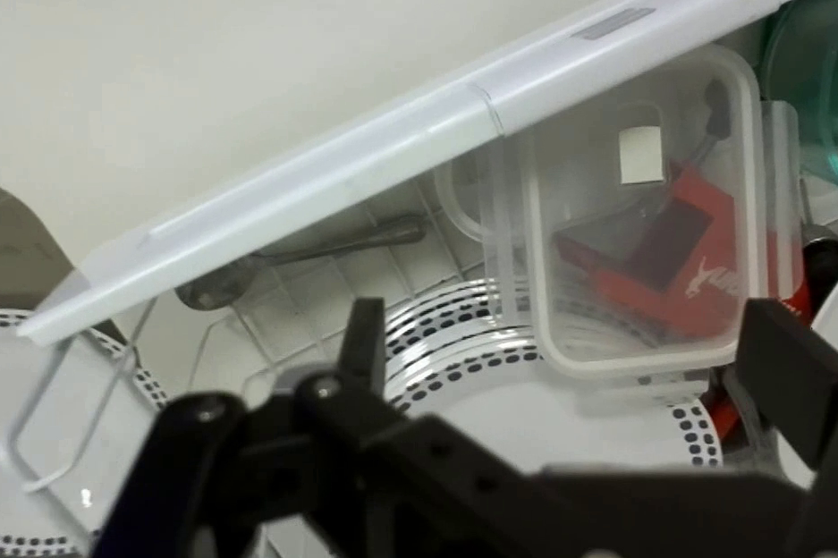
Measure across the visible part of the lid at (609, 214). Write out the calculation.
True span ≈ 13.5 cm
Opposite edges: (526, 220), (764, 204)
Span in the image = sqrt((764 - 526)^2 + (220 - 204)^2) = 239 px
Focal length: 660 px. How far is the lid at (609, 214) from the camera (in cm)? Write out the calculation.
Depth = focal length * true span / span in the image = 660 * 13.5 / 239 = 37.3 cm
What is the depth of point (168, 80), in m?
0.374
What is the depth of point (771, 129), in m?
0.364
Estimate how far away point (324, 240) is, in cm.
41.2
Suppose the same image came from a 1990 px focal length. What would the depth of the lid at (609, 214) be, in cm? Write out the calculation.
Depth = focal length * true span / span in the image = 1990 * 13.5 / 239 = 112.4 cm
